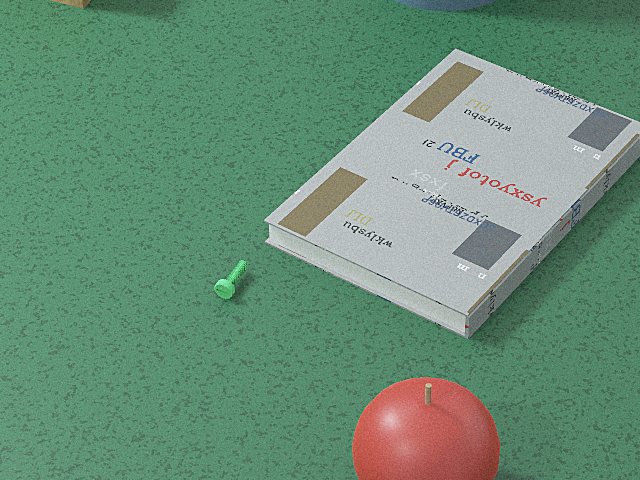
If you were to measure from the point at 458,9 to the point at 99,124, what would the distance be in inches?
8.62

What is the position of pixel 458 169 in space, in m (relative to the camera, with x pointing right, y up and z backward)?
(0.069, 0.035, -0.995)

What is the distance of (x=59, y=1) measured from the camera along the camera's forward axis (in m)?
1.134

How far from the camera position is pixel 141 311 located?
3.091ft

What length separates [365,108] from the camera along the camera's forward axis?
1.058 metres

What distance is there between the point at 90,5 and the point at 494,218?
0.977 feet

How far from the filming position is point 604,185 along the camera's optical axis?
998 millimetres

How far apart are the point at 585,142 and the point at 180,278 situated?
21.9cm

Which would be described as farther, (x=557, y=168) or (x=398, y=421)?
(x=557, y=168)

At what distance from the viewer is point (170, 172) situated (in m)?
1.020

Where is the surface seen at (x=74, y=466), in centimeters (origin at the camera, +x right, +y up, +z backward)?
(-10.7, -9.9, -86.9)

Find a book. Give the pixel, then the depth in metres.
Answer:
(457, 190), 0.983 metres

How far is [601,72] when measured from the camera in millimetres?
1079

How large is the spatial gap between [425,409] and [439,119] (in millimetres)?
250

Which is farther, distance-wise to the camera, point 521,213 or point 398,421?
point 521,213

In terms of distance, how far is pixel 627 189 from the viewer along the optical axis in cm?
100.5

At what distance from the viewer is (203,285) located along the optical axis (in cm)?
95.5

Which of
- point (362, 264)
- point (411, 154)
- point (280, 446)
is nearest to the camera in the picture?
point (280, 446)
